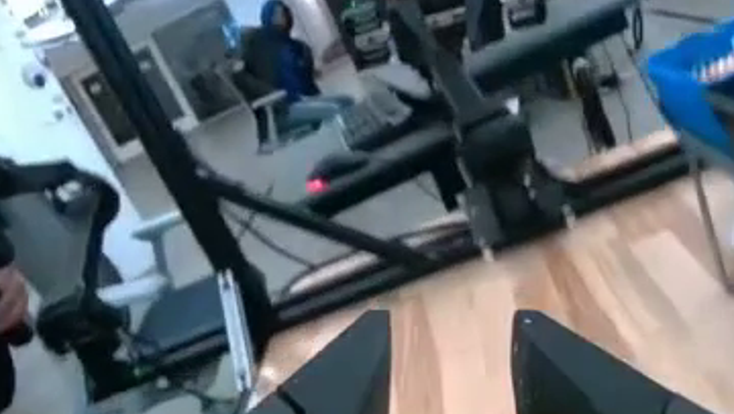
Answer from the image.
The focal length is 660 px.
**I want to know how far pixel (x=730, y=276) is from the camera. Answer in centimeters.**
The depth is 57.1cm.

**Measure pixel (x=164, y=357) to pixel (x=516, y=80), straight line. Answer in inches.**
30.2in

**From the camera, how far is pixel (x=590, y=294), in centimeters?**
Roughly 64.6cm from the viewpoint.

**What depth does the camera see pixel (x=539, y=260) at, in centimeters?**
It's roughly 75.7cm from the lens.

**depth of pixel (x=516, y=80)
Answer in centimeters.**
That's 121.0cm.

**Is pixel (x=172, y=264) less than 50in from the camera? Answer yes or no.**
no

